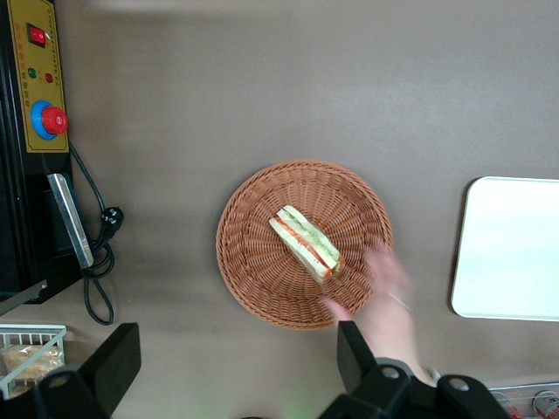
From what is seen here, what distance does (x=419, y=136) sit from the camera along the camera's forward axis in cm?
58.4

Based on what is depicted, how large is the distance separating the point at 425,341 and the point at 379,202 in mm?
311

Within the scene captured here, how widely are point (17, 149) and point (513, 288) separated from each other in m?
0.844

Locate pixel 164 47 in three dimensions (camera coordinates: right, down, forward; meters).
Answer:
(-0.196, -0.278, 0.562)

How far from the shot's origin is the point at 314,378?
2.197ft

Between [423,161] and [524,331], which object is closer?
[423,161]

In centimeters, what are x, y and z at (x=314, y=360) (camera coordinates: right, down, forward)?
(6.3, 28.7, 66.3)

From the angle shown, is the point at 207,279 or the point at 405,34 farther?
the point at 207,279

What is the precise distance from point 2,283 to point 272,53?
1.750ft

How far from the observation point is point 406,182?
598 millimetres

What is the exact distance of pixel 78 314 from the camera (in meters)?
0.651

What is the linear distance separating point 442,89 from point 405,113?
0.234ft

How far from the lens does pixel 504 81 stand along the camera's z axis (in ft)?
1.858

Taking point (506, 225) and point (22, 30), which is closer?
point (22, 30)

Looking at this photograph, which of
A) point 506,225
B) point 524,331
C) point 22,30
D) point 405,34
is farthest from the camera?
point 524,331

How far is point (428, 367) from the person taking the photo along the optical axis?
26.13 inches

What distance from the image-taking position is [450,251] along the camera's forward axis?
62.0 cm

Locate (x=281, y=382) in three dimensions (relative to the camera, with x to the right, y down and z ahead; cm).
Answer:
(0.0, 33.6, 67.2)

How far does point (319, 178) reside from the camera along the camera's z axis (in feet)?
1.880

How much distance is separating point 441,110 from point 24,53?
64.5 centimetres

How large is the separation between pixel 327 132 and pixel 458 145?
228 mm

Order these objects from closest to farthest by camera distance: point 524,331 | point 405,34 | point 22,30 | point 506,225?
point 22,30 < point 405,34 < point 506,225 < point 524,331

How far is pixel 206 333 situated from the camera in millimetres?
655
